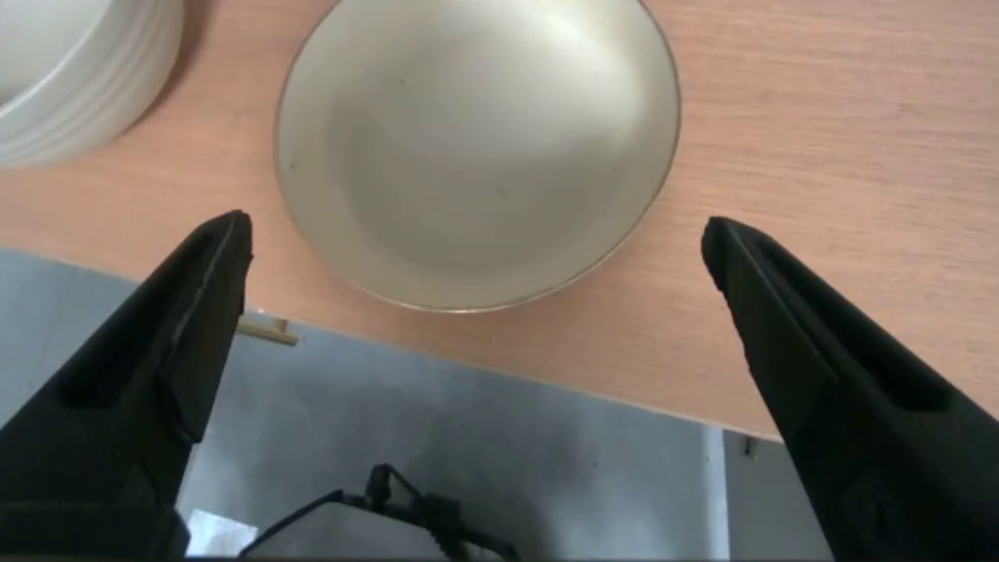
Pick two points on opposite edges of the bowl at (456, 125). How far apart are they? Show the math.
True span ~ 13.8 cm
Edges: (277, 125), (678, 125)
Apparent span = 678 - 277 = 401 px
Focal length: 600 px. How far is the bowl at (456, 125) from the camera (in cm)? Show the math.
Depth = focal length * true span / apparent span = 600 * 13.8 / 401 = 20.6 cm
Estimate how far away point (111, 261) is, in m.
0.229
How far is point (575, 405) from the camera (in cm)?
91.5
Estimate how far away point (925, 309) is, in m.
0.175
